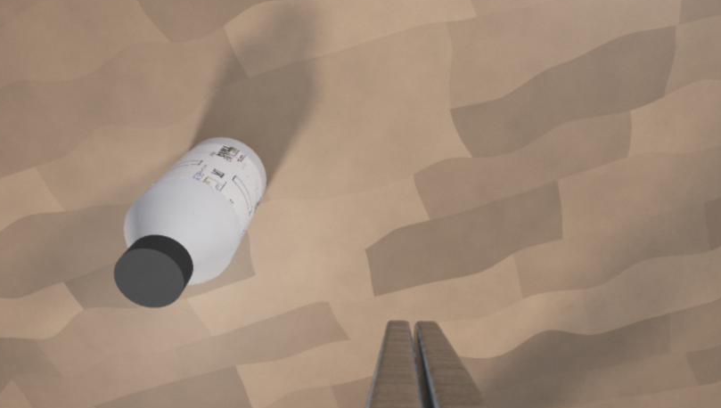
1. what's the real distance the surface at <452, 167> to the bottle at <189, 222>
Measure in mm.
roughly 176 mm
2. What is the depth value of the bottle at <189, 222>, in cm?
About 23.3 cm from the camera.
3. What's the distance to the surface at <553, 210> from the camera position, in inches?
Close to 13.5 in.
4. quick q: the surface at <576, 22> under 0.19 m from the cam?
No.
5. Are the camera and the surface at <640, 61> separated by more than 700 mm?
No.
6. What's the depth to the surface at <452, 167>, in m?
0.331 m.
